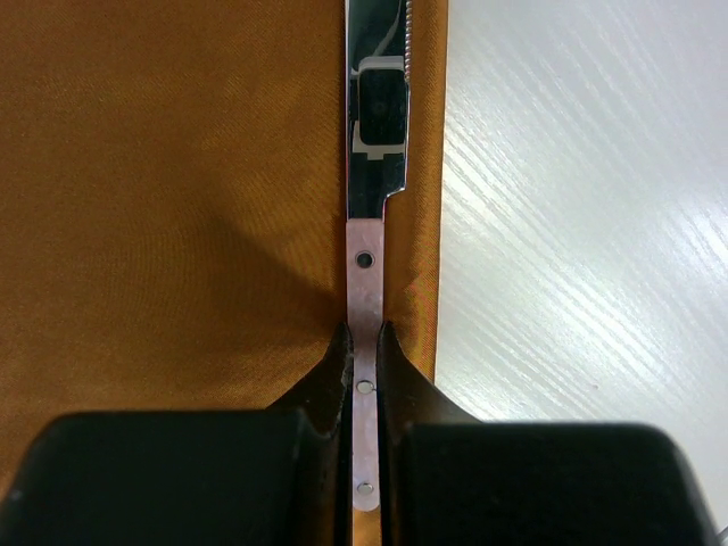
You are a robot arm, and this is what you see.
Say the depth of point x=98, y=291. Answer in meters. Roughly 0.128 m.
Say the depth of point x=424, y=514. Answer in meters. Roughly 0.032 m.
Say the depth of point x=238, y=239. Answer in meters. Roughly 0.131 m.
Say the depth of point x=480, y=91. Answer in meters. Roughly 0.134 m.
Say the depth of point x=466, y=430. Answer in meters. Roughly 0.034 m.
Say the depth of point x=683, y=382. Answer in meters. Roughly 0.202 m.
